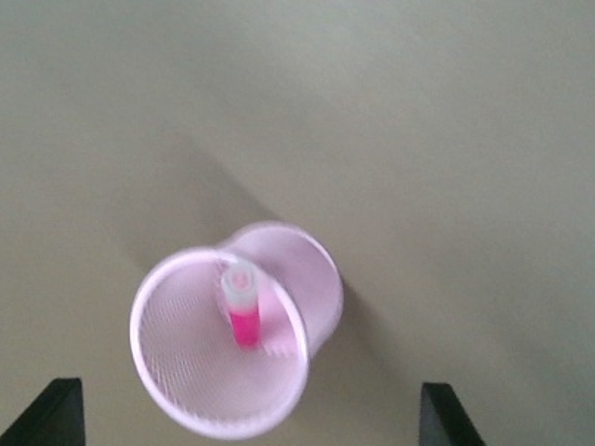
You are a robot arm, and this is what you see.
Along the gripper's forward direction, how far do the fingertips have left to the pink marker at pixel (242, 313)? Approximately 102mm.
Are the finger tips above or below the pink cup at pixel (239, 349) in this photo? In the photo, the finger tips are below the pink cup at pixel (239, 349).
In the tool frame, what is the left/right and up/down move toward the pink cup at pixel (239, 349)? Move 19mm left and 43mm down.
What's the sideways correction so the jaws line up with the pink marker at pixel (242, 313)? I'd say 11mm left.
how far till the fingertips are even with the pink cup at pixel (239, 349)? Around 176mm forward.
